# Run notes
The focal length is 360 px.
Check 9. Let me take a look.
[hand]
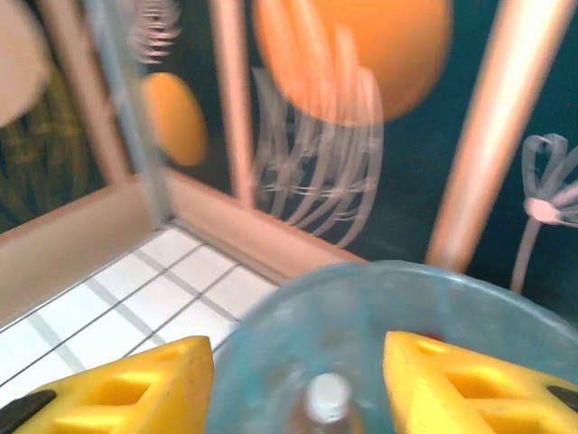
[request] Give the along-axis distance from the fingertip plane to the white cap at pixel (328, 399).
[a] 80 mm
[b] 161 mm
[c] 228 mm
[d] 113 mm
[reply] d
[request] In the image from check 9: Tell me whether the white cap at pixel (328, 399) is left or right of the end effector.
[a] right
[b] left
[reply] a
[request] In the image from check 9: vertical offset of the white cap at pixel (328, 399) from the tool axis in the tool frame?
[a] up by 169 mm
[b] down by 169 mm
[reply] b
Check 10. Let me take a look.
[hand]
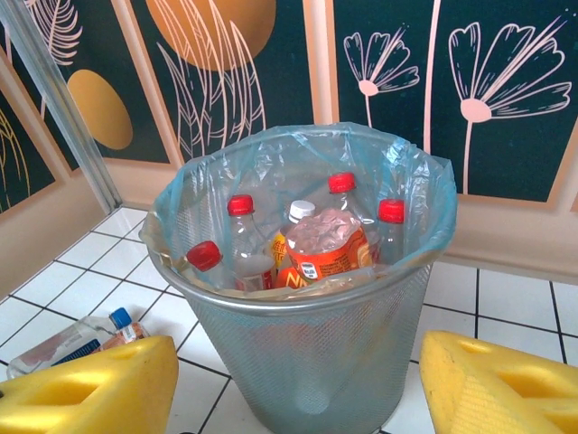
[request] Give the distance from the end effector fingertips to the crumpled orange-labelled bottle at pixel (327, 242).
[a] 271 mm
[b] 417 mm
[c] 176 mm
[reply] c
